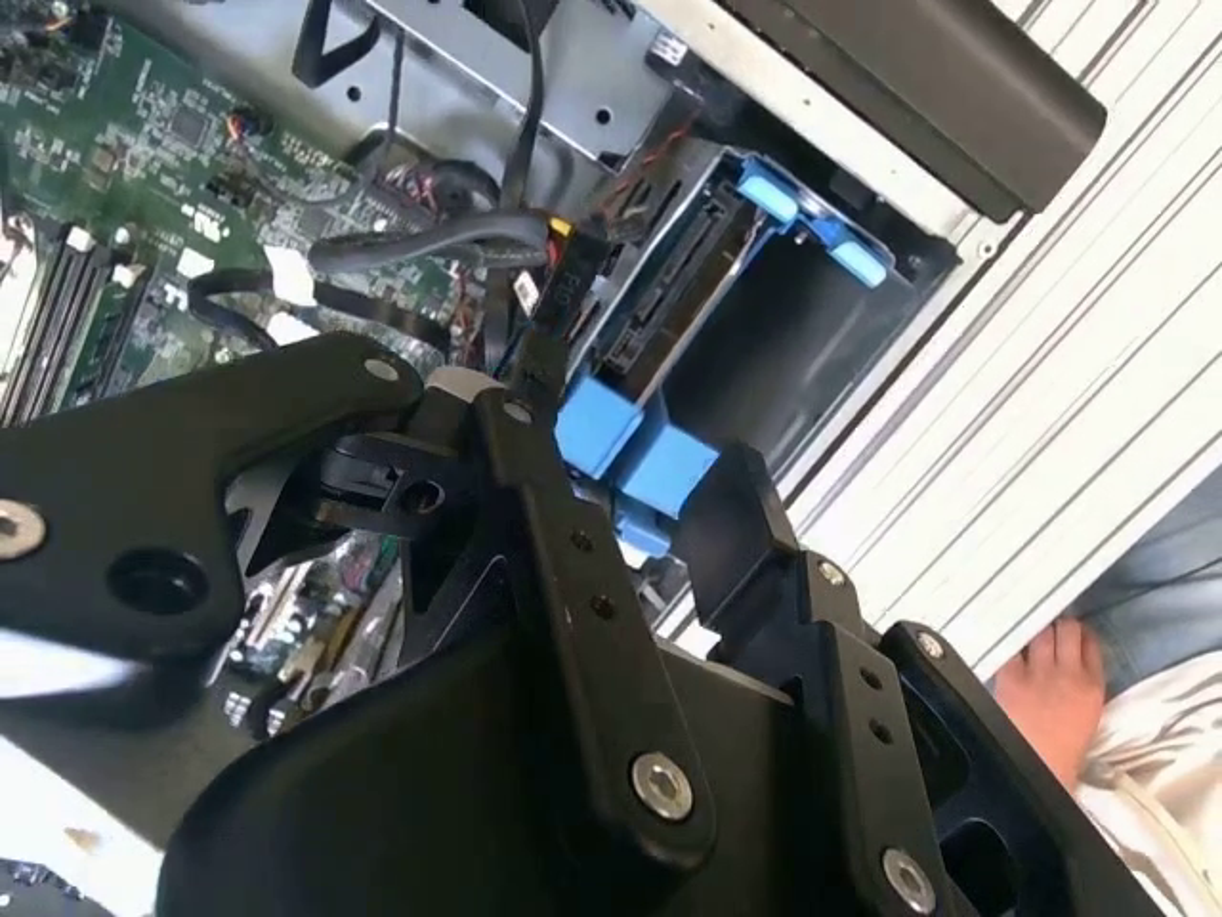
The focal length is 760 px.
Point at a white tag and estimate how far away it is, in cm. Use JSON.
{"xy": [291, 268], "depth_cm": 22.9}
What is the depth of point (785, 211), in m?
0.20
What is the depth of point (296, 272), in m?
0.23
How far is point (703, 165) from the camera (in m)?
0.20
